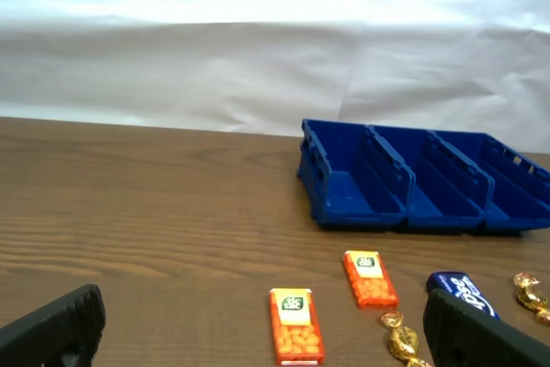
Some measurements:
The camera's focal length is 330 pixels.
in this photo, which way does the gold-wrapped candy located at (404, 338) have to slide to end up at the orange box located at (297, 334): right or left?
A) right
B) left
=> B
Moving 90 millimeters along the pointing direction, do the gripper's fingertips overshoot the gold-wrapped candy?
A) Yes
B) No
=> B
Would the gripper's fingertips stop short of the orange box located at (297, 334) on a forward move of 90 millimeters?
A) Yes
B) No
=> A
